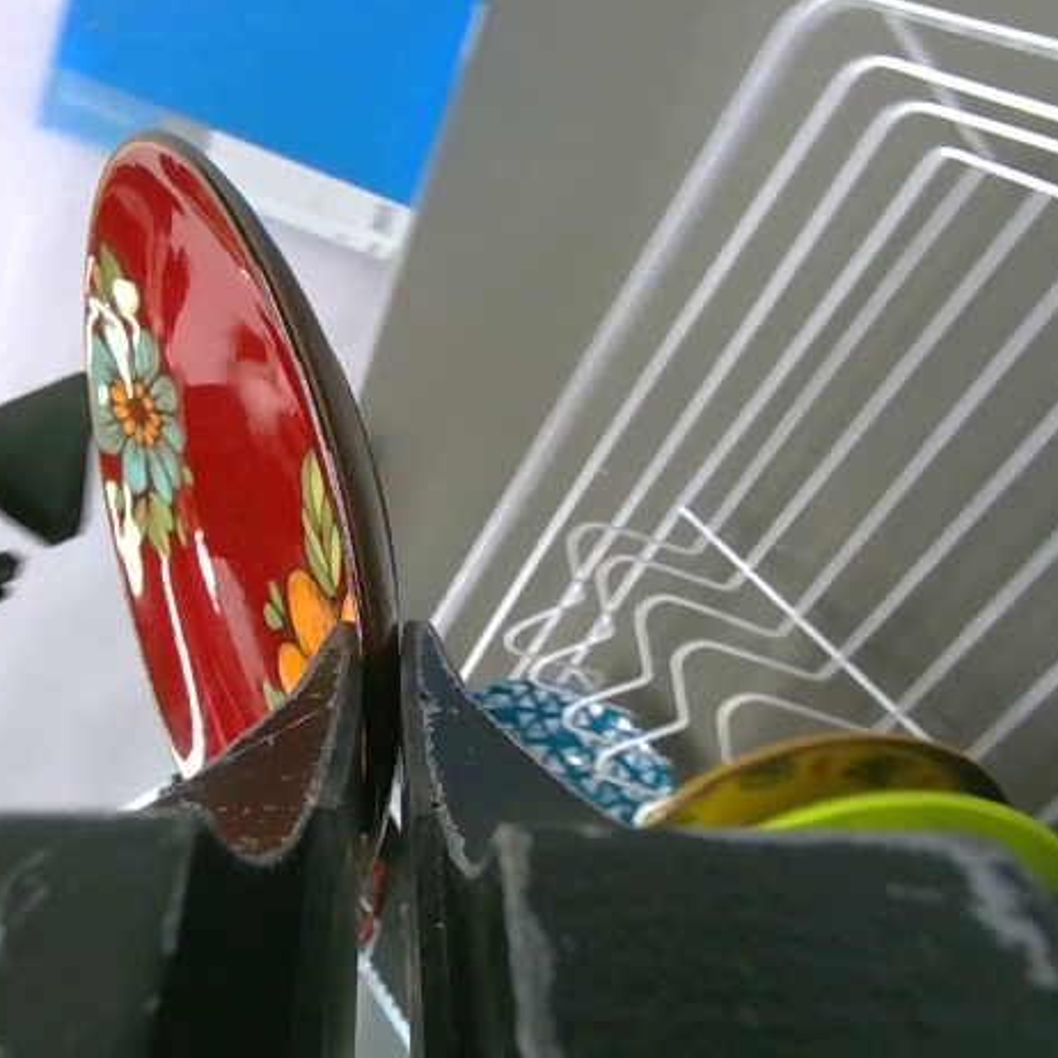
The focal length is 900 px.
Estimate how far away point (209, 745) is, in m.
0.226
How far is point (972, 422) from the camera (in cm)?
36.6
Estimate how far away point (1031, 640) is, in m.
0.335
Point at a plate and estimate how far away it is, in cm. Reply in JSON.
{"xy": [784, 777], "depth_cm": 29.8}
